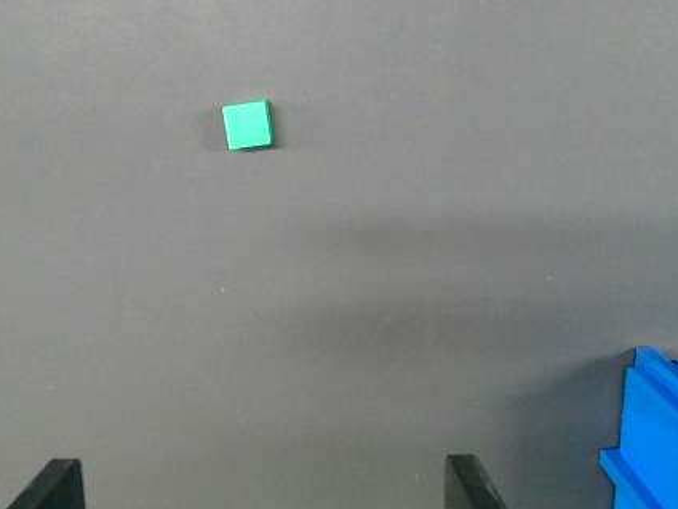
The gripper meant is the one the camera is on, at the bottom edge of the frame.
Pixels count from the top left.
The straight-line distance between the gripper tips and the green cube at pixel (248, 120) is 39.7 cm.
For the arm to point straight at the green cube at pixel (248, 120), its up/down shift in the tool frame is 14.9 cm up.
